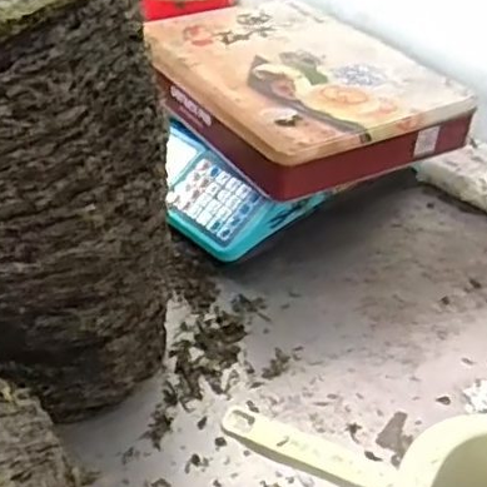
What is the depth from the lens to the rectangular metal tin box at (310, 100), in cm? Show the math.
Opposite edges: (191, 131), (456, 82)
True size parallel to the image plane: about 34.2 cm
Size in the image = sqrt((456 - 191)^2 + (131 - 82)^2) = 269 px
Focal length: about 720 px
Depth = focal length * true size / size in the image = 720 * 34.2 / 269 = 91.5 cm
